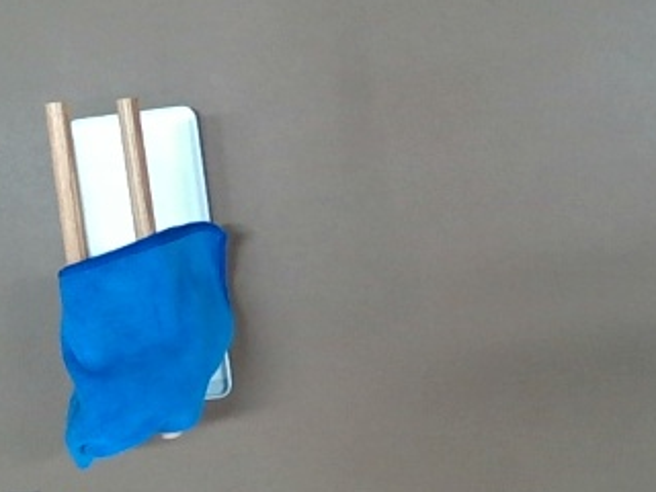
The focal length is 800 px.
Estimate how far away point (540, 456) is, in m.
0.668
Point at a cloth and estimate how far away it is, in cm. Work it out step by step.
Location: (146, 308)
Edge pixels: (143, 241), (152, 435)
Apparent size = sqrt((152 - 143)**2 + (435 - 241)**2) = 194 px
Real size ~ 13.6 cm
Distance from the camera = focal length * real size / apparent size = 800 * 13.6 / 194 = 56.1 cm
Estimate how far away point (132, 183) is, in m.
0.556
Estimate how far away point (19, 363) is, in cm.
66.9
